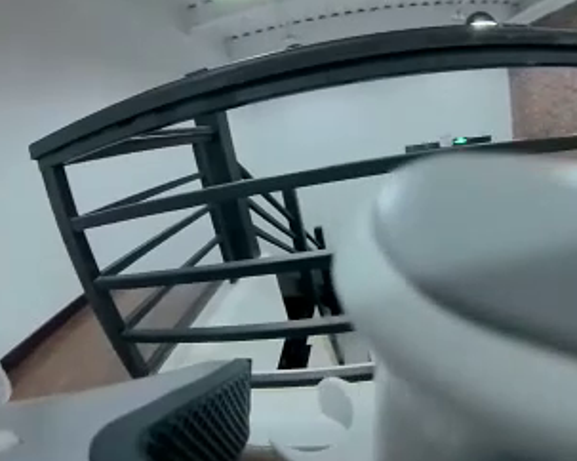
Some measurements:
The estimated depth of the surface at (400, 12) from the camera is 4.38m.
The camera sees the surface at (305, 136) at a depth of 5.61m.
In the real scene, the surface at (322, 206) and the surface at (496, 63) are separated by 5.52m, point to point.
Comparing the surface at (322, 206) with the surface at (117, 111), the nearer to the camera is the surface at (117, 111).
